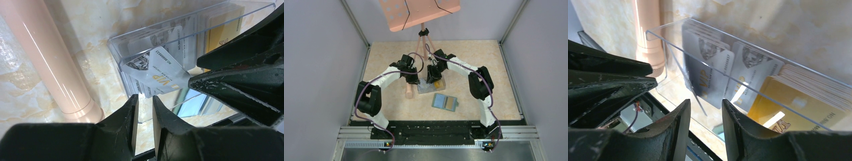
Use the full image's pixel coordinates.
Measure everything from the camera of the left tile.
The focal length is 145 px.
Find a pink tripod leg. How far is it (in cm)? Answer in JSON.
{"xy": [50, 56], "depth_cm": 12.9}
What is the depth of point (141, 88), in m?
0.186
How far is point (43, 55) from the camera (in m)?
0.126
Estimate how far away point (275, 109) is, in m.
0.113
